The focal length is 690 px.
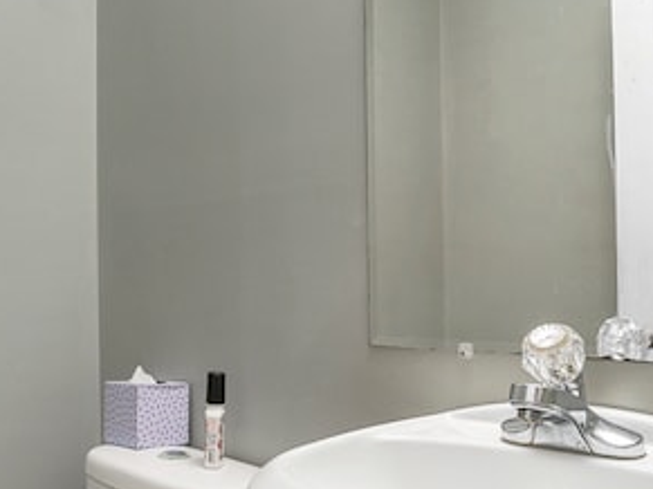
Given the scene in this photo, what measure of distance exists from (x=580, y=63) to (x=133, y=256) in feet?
3.05

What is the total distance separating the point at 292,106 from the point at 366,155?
18 cm

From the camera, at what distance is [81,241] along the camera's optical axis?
149 centimetres

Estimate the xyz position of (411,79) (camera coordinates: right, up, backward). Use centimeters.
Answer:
(12, 24, -104)

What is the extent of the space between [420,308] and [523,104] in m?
0.31

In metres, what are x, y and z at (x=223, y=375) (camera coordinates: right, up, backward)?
(-0.18, -0.22, -1.15)

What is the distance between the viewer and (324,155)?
113 cm

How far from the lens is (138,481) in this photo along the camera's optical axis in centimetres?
107

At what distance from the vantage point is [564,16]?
2.98 ft

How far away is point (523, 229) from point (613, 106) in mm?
182

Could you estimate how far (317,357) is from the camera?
111 cm

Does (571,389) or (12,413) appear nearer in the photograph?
(571,389)

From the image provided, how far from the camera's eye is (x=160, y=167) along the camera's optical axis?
4.53ft

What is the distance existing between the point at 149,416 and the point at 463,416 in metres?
0.60

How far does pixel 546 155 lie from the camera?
92cm

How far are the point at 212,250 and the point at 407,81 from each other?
471 millimetres

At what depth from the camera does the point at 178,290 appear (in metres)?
1.33

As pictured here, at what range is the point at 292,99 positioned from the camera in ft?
3.84

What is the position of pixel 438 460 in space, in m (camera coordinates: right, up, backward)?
(0.13, -0.26, -0.81)

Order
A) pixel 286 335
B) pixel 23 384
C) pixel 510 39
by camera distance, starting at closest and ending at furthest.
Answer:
pixel 510 39, pixel 286 335, pixel 23 384

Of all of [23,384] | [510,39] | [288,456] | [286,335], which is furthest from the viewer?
[23,384]

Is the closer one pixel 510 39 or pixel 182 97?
pixel 510 39

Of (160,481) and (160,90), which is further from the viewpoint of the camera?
(160,90)
